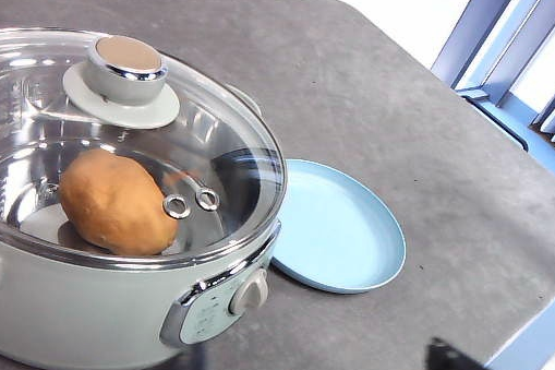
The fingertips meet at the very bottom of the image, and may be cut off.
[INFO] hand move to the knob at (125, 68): left: 113 millimetres; up: 73 millimetres; forward: 198 millimetres
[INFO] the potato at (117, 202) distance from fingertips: 264 millimetres
